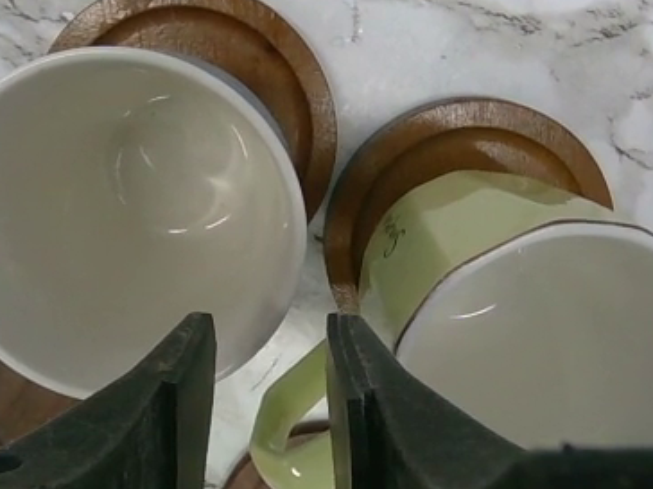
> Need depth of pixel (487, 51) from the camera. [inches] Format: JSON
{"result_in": 10.2}
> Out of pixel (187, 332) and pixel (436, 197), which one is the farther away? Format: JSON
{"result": "pixel (436, 197)"}
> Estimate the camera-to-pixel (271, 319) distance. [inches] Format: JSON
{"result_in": 6.4}
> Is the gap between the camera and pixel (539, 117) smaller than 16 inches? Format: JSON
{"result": true}
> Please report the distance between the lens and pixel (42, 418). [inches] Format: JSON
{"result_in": 11.0}
